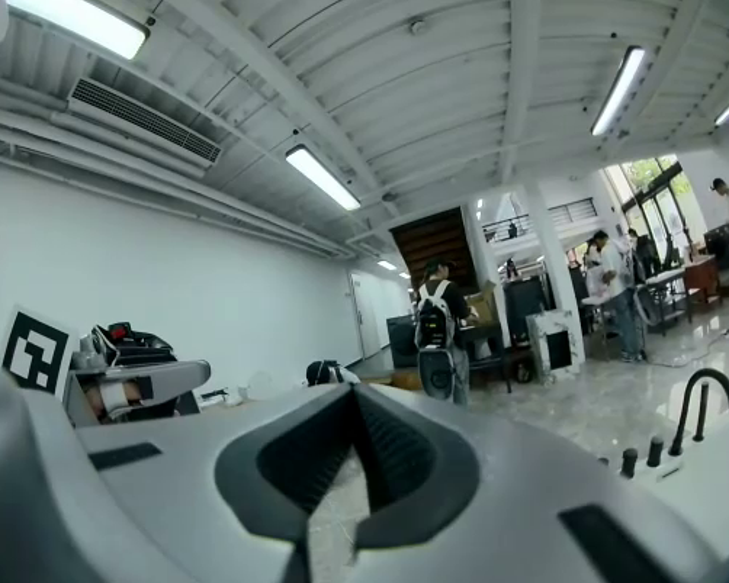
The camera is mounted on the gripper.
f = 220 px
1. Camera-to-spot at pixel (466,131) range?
1.91 m
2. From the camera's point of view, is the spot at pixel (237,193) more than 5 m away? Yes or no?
No
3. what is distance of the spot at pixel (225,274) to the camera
2.20 m
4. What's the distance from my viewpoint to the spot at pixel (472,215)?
3.24 m
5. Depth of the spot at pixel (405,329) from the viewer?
3.57 m
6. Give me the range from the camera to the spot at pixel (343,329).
4.36 m
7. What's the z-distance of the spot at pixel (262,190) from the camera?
2.33 m
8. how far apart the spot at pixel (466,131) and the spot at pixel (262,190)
2.47 m
